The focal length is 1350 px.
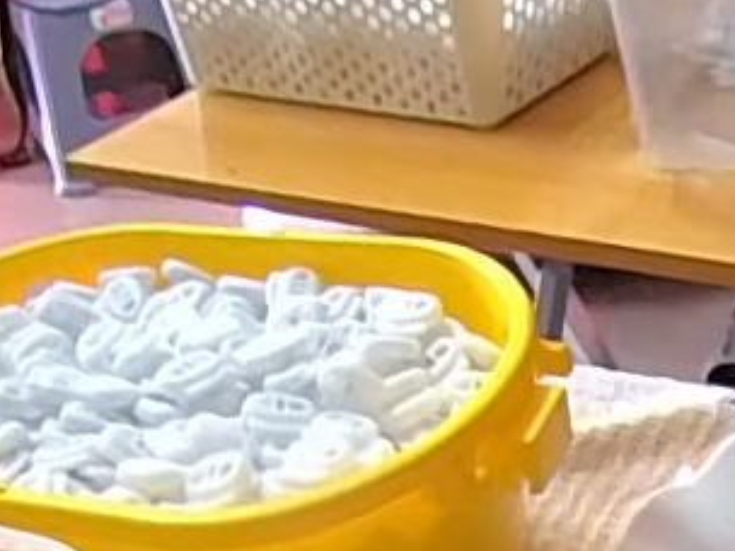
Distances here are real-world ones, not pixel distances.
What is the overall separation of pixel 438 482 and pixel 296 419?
0.208ft

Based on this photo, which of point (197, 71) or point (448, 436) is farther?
point (197, 71)

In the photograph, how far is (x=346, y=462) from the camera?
383mm

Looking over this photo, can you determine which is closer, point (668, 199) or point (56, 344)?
point (56, 344)

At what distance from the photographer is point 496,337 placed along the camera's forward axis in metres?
0.449

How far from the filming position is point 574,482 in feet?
1.655

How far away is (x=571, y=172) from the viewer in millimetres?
772

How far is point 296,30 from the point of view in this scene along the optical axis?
90.5 centimetres

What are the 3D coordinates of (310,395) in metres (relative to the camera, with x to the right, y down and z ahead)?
(-0.017, 0.037, 0.418)

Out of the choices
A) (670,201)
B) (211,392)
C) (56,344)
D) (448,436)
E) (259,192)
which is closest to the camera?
(448,436)

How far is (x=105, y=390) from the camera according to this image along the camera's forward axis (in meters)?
0.439

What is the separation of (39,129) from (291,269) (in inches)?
72.09

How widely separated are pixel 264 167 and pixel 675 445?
16.29 inches

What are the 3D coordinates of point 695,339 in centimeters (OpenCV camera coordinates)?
(33.9, 6.5, 137.3)

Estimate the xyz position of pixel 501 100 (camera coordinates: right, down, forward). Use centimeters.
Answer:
(8.4, -11.0, 85.4)

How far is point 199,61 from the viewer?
0.981m

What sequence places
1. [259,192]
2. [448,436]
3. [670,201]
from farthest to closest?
[259,192], [670,201], [448,436]

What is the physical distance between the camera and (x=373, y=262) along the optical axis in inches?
18.98

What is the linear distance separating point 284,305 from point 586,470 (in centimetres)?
13.3

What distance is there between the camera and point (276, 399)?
417mm

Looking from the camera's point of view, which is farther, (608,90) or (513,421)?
(608,90)

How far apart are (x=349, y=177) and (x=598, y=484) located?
35.9 centimetres

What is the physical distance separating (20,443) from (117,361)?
1.82 inches
